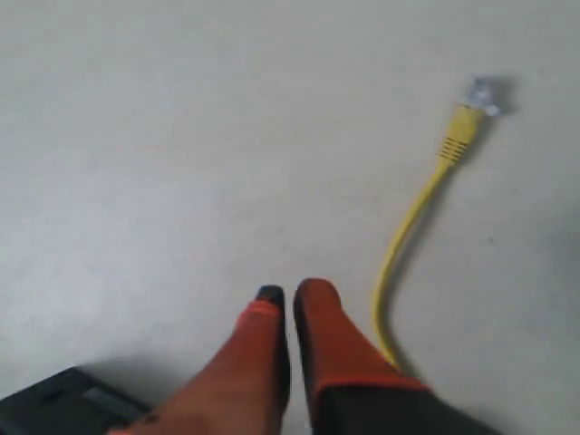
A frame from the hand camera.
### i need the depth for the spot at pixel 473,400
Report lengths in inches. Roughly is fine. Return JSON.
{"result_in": 8}

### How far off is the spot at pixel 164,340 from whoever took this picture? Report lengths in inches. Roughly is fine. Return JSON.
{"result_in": 9}

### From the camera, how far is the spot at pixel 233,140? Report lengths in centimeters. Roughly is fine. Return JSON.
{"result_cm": 23}

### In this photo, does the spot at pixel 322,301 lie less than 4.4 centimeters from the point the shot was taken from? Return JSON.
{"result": false}

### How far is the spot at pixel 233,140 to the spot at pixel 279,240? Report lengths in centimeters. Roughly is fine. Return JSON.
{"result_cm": 6}

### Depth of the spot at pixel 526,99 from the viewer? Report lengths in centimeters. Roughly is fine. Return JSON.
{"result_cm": 20}

